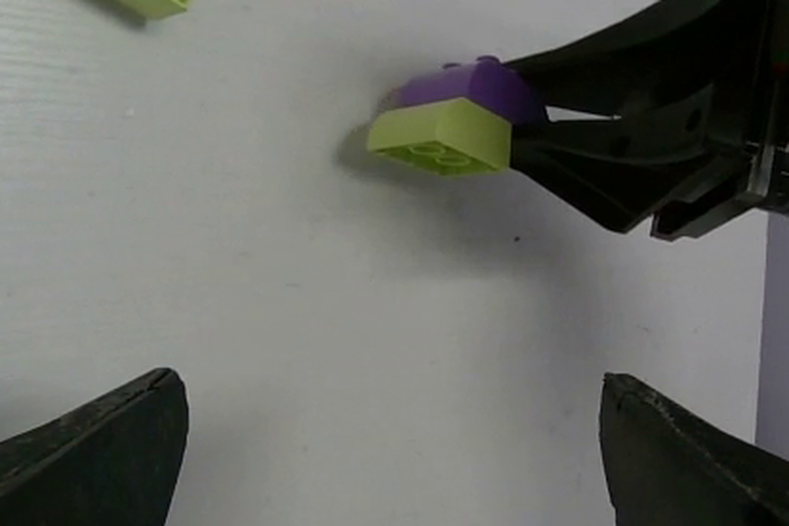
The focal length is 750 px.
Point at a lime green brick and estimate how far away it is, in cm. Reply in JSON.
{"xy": [450, 136], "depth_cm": 25.6}
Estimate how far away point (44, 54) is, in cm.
20.4
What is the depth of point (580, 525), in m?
0.452
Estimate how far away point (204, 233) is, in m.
0.246
